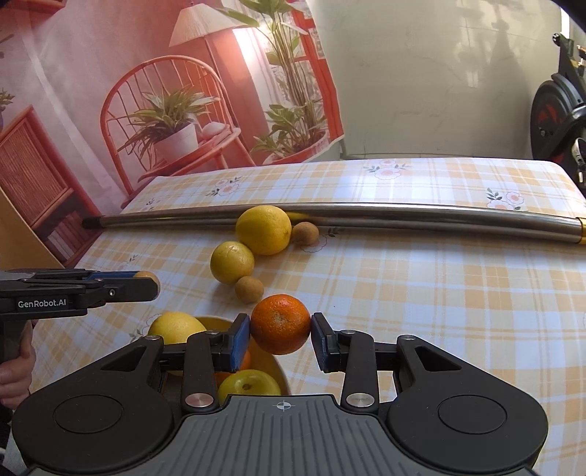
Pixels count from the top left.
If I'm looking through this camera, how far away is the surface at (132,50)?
513 millimeters
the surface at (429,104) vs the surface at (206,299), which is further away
the surface at (429,104)
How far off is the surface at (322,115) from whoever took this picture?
1022 millimeters
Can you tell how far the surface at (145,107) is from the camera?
628 millimeters
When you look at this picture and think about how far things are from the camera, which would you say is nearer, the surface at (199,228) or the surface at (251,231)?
the surface at (251,231)
